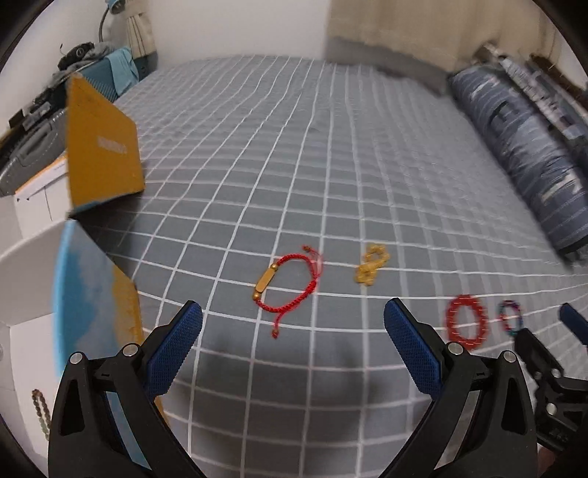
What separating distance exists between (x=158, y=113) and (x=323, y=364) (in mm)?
715

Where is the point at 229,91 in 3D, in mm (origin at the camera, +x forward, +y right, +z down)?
(577, -196, -469)

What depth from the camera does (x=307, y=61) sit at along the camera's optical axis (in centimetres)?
71.4

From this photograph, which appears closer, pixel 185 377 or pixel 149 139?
pixel 185 377

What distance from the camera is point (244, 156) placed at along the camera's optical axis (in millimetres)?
364

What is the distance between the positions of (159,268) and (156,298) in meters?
0.036

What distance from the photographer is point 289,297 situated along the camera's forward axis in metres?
0.215

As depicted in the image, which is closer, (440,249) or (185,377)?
(185,377)

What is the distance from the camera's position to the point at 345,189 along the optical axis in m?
0.324

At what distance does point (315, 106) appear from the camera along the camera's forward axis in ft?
1.723

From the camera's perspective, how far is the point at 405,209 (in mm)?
310

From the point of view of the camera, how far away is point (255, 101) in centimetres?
53.4

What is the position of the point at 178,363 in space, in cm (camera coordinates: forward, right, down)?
(7.7, -4.8, 5.2)

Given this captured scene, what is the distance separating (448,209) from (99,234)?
561 millimetres

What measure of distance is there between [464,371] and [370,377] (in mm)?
144

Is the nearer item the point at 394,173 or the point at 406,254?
the point at 406,254

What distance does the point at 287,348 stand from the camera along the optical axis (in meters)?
0.184
